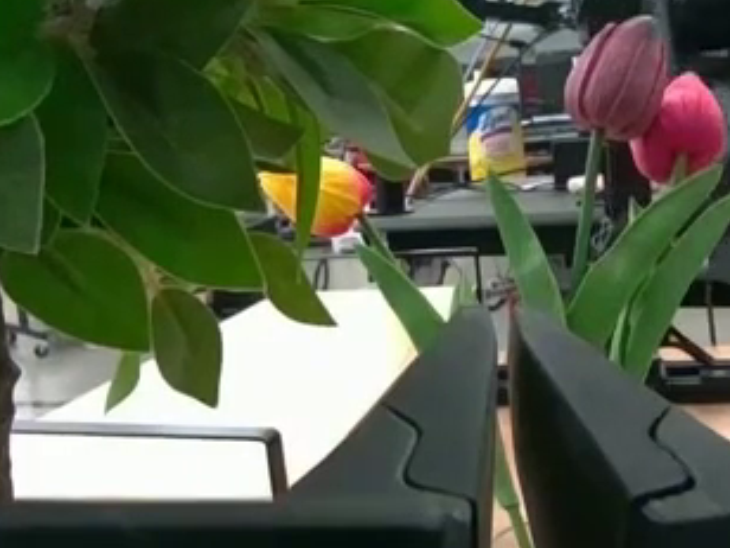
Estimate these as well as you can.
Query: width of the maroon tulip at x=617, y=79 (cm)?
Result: 3.5 centimeters
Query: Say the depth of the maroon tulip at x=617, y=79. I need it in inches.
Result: 11.5 inches
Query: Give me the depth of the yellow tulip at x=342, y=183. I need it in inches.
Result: 12.7 inches
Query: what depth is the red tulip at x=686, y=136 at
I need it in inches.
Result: 11.7 inches
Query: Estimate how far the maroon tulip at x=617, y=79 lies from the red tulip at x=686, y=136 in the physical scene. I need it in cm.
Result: 3.6 centimeters
